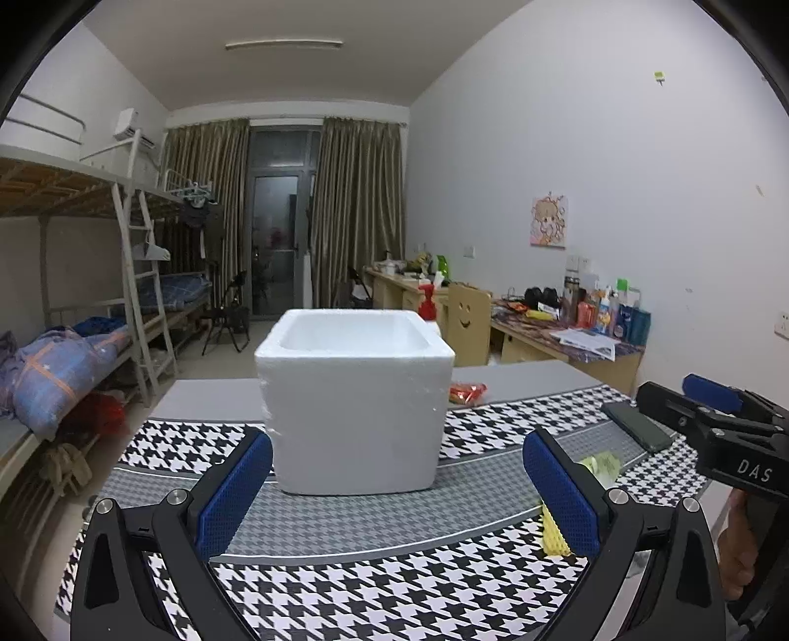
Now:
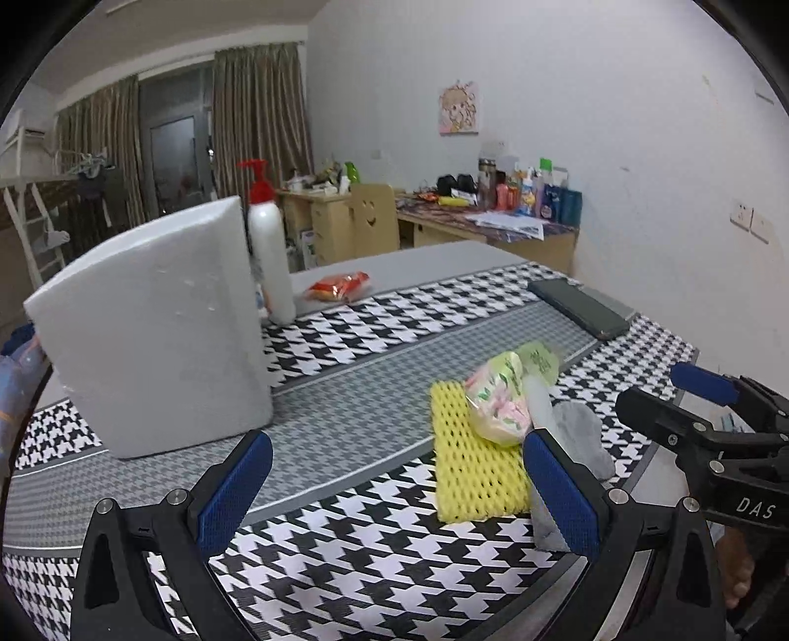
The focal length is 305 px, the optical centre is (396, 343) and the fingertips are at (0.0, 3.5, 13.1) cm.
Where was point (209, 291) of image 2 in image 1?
[436, 398]
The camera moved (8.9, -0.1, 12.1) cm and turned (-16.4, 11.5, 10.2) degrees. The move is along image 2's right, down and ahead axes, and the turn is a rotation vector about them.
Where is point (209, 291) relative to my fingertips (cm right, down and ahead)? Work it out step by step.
Same point in image 1: (436, 398)
Lens distortion: too large to triangulate
Depth ~ 14.5 cm
Right of the camera ~ -10.4 cm
Down from the camera ~ -2.9 cm
Offset = (right, down, depth) - fingertips = (-10.4, -2.9, 14.5) - (0.0, 3.5, 13.1) = (-10.4, -6.4, 1.4) cm
If I closed now, would that point be between the fingertips? no
